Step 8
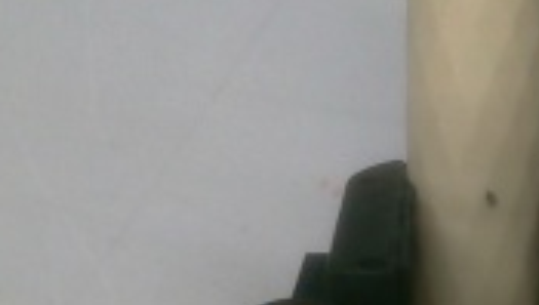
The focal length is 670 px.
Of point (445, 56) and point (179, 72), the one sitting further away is point (179, 72).
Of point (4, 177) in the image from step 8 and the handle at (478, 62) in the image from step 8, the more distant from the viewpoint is point (4, 177) in the image from step 8.
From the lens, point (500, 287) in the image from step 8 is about 8 cm away.
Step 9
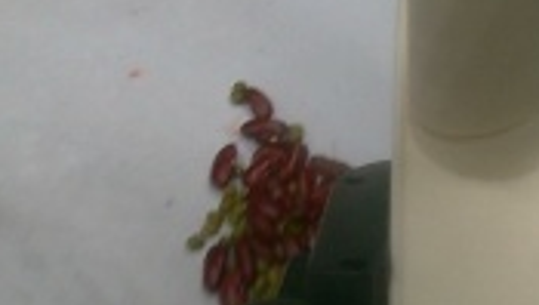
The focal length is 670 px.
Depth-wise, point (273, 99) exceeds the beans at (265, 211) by 4 cm.
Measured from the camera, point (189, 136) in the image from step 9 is 24 cm away.
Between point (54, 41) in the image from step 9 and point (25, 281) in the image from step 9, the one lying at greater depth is point (54, 41) in the image from step 9.
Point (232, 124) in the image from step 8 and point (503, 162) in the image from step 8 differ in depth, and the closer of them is point (503, 162) in the image from step 8.
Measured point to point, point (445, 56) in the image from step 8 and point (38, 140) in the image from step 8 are 23 cm apart.
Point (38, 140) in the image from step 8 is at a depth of 28 cm.
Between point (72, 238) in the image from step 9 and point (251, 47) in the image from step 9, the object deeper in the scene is point (251, 47) in the image from step 9.
